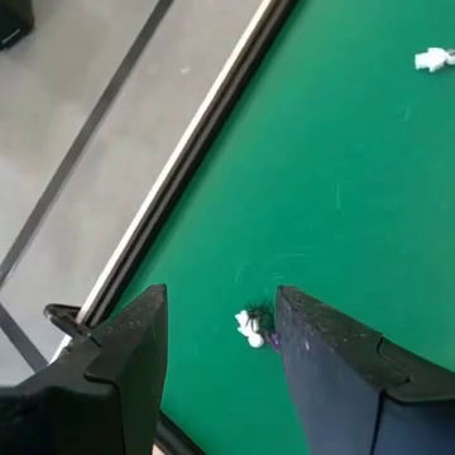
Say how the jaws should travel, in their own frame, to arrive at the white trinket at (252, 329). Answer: Right 5.1 cm, down 16.0 cm, forward 23.1 cm
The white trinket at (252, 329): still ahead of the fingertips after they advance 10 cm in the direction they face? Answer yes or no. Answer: Yes
